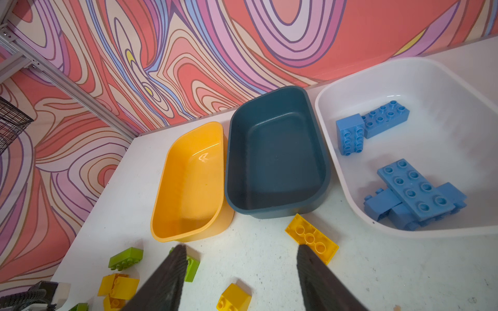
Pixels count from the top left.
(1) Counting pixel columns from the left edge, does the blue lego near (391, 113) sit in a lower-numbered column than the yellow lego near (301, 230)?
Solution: No.
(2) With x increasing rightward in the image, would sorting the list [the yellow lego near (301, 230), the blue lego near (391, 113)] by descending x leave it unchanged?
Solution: No.
